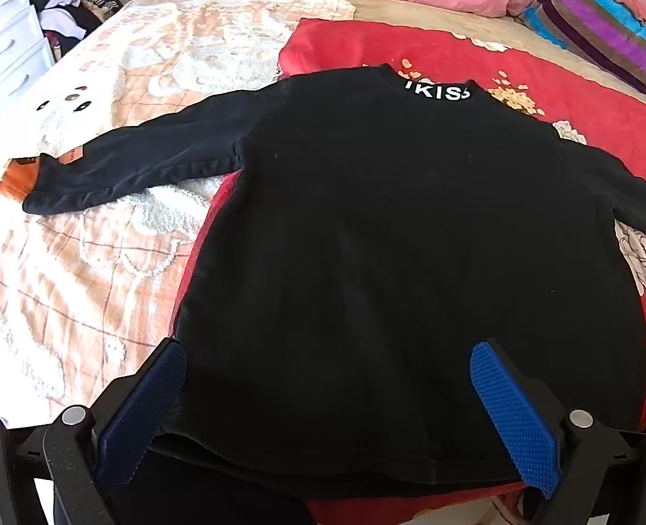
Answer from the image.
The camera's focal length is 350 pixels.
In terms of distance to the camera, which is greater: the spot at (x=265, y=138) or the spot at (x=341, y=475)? The spot at (x=265, y=138).
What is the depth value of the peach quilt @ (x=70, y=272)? 265 millimetres.
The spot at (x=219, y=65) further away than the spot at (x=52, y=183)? Yep.
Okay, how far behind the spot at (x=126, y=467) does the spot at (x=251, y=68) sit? 388 millimetres.
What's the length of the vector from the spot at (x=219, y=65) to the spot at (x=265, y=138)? 248 millimetres.
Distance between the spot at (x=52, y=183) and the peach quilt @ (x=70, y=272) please 131 millimetres.
